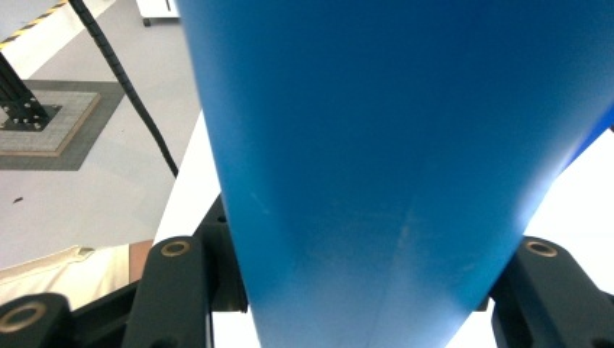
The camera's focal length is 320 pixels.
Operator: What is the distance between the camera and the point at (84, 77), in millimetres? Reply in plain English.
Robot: The z-distance from the camera to the point at (84, 77) is 1087mm.
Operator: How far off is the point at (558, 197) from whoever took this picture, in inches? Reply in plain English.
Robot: The point at (558, 197) is at a depth of 13.8in.
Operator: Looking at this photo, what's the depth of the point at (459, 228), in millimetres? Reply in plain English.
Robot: The depth of the point at (459, 228) is 49mm.
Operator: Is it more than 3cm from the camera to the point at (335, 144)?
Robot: Yes
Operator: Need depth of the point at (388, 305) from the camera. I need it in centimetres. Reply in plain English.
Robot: The range from the camera to the point at (388, 305) is 6.3cm.
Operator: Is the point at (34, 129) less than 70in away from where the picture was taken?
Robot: Yes
